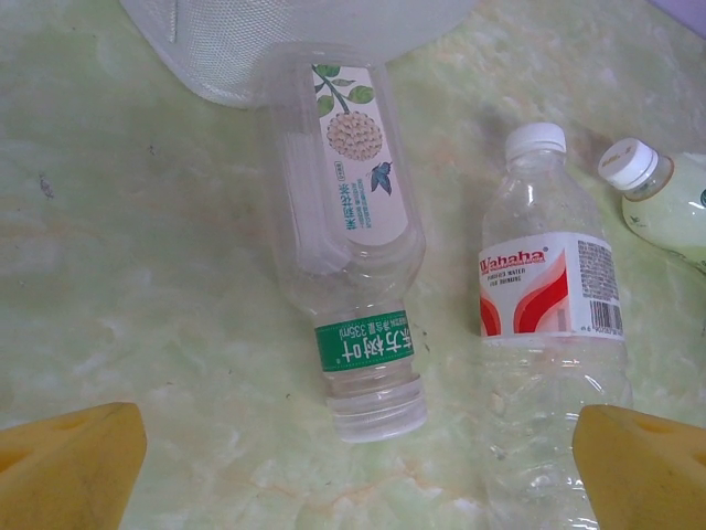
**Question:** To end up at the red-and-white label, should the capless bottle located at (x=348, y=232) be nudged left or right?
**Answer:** Right

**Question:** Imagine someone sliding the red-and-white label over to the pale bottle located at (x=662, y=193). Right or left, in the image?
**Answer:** Right

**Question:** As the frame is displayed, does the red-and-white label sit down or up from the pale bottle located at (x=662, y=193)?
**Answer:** Down

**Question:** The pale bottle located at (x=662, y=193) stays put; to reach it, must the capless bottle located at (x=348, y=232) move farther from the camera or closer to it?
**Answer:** Farther

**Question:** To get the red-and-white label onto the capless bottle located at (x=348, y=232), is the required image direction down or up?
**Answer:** Up

